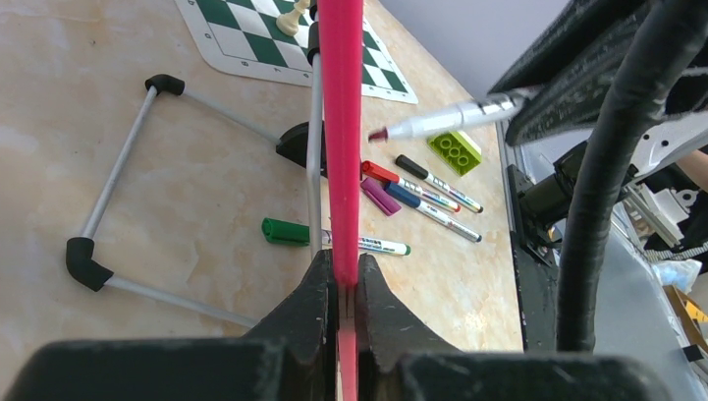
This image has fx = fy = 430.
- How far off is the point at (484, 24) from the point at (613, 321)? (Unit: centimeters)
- Around 54.5 cm.
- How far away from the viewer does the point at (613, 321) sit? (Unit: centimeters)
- 63.5 cm.
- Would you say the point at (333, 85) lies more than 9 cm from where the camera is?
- Nope
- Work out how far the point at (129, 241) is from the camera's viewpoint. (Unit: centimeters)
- Roughly 21.0 cm from the viewpoint.
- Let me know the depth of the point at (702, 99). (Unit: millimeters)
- Looks like 169 mm.
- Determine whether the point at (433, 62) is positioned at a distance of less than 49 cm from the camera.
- Nope
